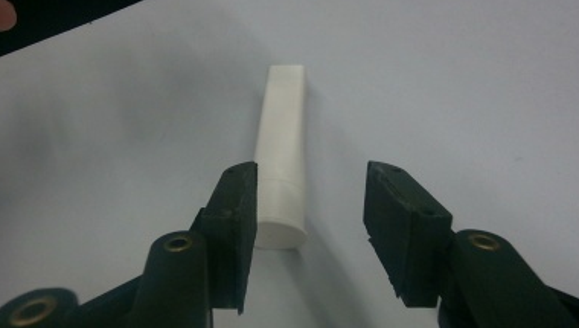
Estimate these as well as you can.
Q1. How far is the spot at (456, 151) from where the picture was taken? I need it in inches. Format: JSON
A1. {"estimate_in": 6.0}

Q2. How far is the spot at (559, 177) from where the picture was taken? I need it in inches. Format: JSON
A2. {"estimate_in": 5.5}

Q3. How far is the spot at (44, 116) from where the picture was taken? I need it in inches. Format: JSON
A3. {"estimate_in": 7.7}

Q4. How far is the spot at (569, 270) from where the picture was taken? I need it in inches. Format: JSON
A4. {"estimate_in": 4.7}

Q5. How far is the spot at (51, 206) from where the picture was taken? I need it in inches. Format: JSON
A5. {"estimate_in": 6.3}

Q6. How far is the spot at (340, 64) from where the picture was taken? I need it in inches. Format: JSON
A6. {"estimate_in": 7.6}

